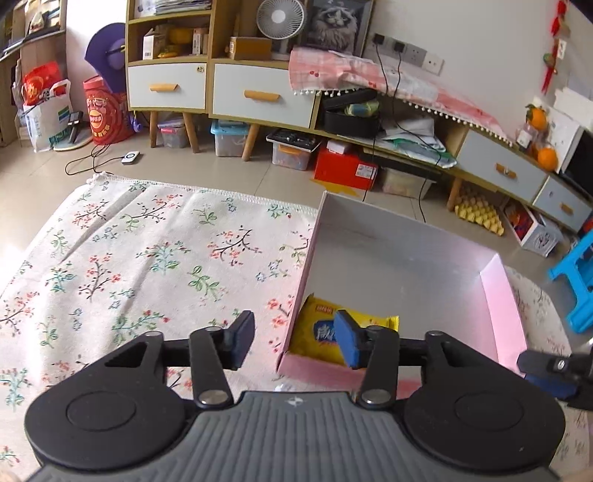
* **the small fan at pixel (x=281, y=18) depth estimate:** 69.6 centimetres.
* **distance from camera to the floral cloth at pixel (x=148, y=252):** 25.6 centimetres.
* **the wooden cabinet at pixel (x=208, y=70) to the floral cloth at pixel (x=148, y=252) straight line:** 81.3 centimetres.
* **larger camera distance the wooden cabinet at pixel (x=208, y=70) or point (x=123, y=116):** Point (x=123, y=116).
* **point (x=486, y=208) rearward offset from point (x=332, y=365):** 88.9 centimetres.
* **depth at point (x=385, y=373):** 7.0 centimetres.
* **Distance (point (x=325, y=147), the small fan at pixel (x=281, y=18)):** 52.1 centimetres.
